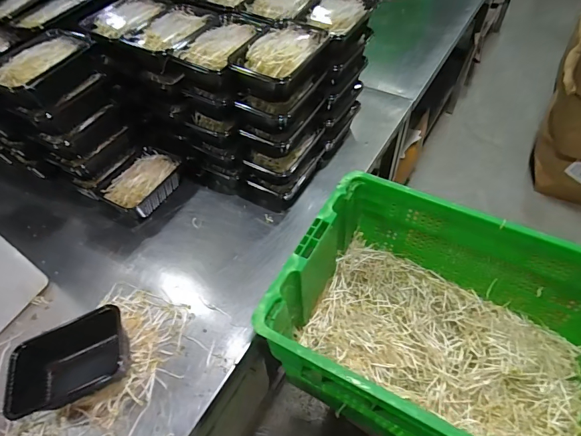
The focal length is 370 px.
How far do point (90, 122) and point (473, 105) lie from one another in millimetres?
2133

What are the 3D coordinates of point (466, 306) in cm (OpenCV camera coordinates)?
(38.7, 19.5, 82.2)

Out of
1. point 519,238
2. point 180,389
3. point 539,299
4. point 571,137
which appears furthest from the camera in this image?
point 571,137

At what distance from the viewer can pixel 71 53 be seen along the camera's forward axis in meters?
0.708

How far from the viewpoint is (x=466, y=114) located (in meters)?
2.221

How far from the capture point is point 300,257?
2.156ft

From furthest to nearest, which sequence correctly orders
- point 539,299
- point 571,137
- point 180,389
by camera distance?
1. point 571,137
2. point 539,299
3. point 180,389

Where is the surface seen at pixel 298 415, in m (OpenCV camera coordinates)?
(0.029, 0.689, 1.300)

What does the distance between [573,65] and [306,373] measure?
5.929 feet

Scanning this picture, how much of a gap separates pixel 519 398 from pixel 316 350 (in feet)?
1.286

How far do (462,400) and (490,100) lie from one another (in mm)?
2026

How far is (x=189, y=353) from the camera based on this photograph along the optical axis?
2.125 feet

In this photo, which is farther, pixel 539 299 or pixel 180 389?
pixel 539 299

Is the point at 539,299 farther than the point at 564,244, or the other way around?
the point at 539,299

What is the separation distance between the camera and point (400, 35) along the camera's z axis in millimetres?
1303

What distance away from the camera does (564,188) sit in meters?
1.772

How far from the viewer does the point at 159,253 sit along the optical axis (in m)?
0.794

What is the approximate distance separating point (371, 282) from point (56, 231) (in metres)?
0.722

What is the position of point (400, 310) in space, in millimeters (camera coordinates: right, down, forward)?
(235, 198, 796)

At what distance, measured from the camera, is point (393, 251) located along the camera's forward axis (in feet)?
2.931

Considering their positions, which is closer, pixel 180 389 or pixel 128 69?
pixel 180 389

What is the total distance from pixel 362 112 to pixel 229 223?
1.661 feet

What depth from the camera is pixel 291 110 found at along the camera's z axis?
674 mm
